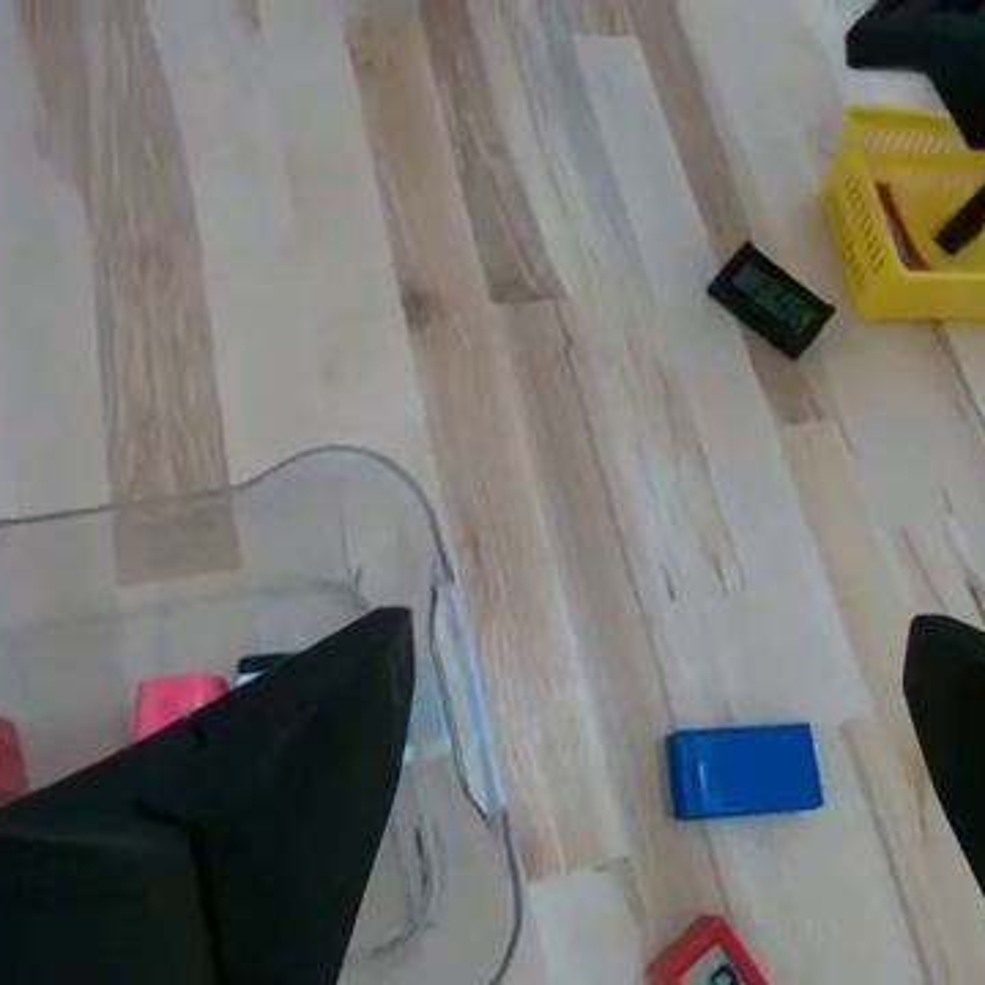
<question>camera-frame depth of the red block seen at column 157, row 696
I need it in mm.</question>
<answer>approximately 307 mm</answer>
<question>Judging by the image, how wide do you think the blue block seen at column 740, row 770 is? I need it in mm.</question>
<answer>approximately 34 mm</answer>
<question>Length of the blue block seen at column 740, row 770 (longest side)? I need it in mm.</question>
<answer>approximately 64 mm</answer>
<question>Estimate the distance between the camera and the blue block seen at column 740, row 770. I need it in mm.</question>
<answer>approximately 368 mm</answer>
